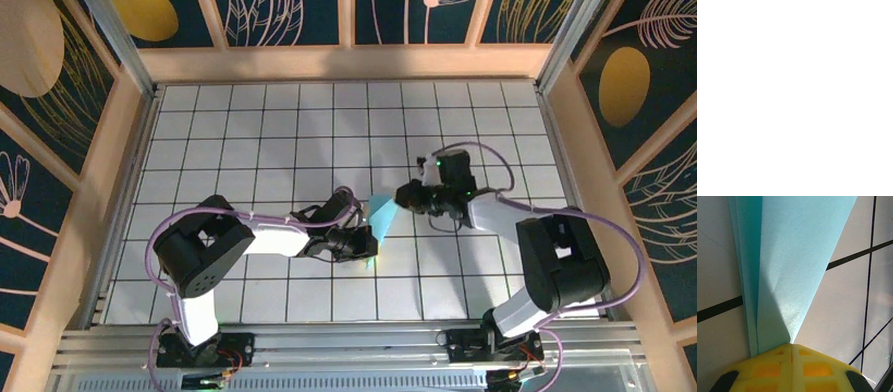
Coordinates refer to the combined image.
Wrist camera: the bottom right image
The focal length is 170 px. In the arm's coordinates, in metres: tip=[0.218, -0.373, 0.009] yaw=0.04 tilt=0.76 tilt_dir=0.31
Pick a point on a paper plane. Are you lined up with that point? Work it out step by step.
Paper plane: pixel (791, 250)
Where the gripper would land, going straight down: (786, 350)
Error right in the image ~ 0.000 m
Error up in the image ~ 0.055 m
Image right, in the arm's axes = (cos(yaw), sin(yaw)) = (cos(0.04), sin(0.04)) = (0.999, 0.040)
Image up, in the arm's axes = (-sin(yaw), cos(yaw)) = (-0.040, 0.999)
Move = error right * image right + error up * image up = 0.000 * (0.999, 0.040) + 0.055 * (-0.040, 0.999) = (-0.002, 0.055) m
Goal = tip + move = (0.218, -0.373) + (-0.002, 0.055) = (0.216, -0.318) m
Distance to move = sqrt((-0.002)**2 + 0.055**2) = 0.055 m
Lined up (within 0.02 m)? 0.055 >= 0.02, so no
